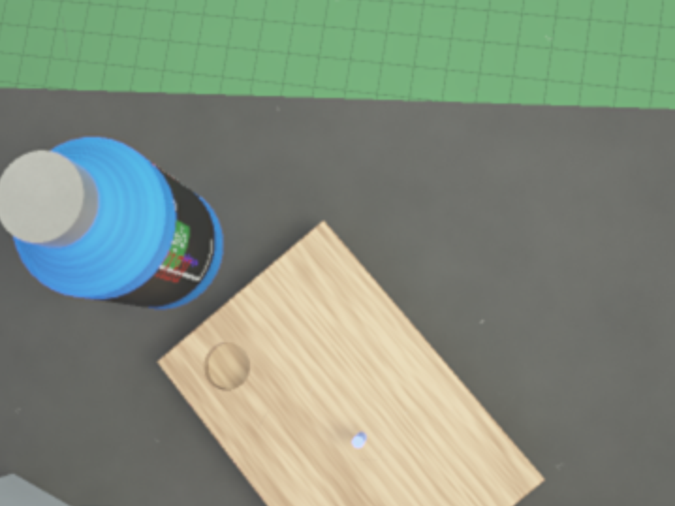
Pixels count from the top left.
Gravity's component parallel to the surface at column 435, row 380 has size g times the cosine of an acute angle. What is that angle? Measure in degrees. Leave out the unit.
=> 90
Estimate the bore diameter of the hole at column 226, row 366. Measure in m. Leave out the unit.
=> 0.021
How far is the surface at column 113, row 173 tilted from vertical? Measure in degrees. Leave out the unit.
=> 33
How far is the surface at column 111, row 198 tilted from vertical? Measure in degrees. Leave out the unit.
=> 33
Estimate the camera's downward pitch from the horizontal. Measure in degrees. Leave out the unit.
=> 81
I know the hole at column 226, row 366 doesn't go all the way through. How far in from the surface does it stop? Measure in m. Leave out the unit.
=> 0.008
